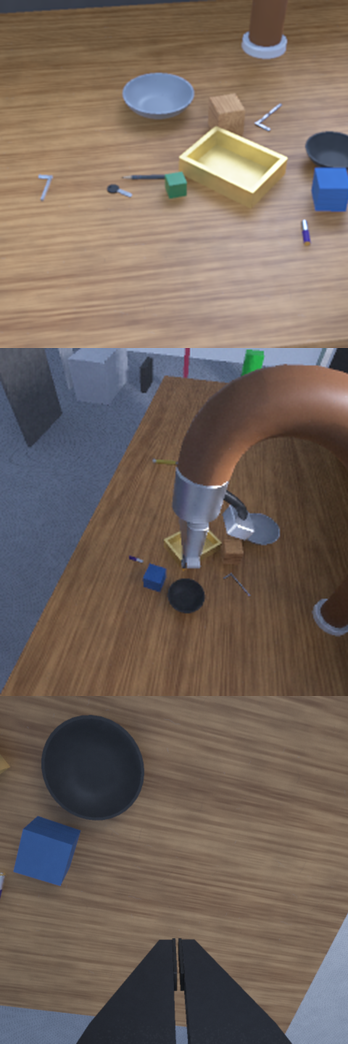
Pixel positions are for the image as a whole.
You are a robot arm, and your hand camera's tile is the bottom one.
In end-effector terms, how much left/right and up/down until the tool tip points at the bowl in centimeters?
Left 7.8 cm, up 4.3 cm.
Quick one: lateral offset from the jaws to the block in centimeters?
Left 12.1 cm.
How far in front of the tool tip does the block sit along the gripper's pointing direction, ignoring sideways offset in centimeters?
21.1 cm.
